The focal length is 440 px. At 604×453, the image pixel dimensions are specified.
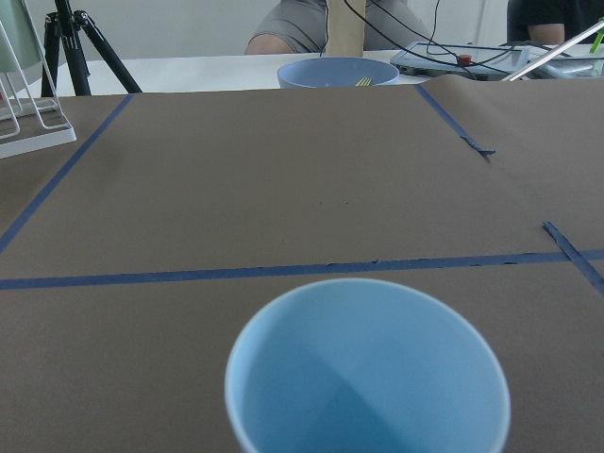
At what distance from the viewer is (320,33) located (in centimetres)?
137.1

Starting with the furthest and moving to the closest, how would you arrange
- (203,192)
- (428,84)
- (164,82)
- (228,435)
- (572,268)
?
1. (164,82)
2. (428,84)
3. (203,192)
4. (572,268)
5. (228,435)

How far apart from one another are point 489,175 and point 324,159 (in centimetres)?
15.2

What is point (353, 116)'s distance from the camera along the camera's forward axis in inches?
20.57

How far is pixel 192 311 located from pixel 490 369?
0.608ft

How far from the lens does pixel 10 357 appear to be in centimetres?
23.7

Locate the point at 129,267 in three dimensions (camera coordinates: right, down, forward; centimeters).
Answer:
(-11.7, 2.6, 29.8)

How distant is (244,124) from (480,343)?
0.433 metres

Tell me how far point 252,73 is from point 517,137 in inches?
29.66

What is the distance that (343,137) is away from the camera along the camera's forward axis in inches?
18.62

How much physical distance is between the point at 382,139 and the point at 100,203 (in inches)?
11.18

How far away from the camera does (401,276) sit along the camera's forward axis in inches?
11.23

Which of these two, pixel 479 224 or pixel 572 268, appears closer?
pixel 572 268

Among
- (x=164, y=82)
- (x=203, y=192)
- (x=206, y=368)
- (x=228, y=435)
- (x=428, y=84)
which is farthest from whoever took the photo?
(x=164, y=82)

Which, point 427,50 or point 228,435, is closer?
point 228,435

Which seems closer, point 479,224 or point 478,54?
point 479,224

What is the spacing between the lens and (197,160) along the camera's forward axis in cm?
43.2

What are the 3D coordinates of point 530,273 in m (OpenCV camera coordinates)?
(0.149, 0.029, 0.286)

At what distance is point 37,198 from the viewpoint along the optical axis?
37.7 centimetres

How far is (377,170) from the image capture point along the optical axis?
40.9cm

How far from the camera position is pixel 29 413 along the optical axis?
0.686ft

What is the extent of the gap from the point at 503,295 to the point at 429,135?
24.9 centimetres

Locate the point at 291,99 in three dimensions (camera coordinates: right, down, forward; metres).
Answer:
(-0.015, -0.171, 0.579)
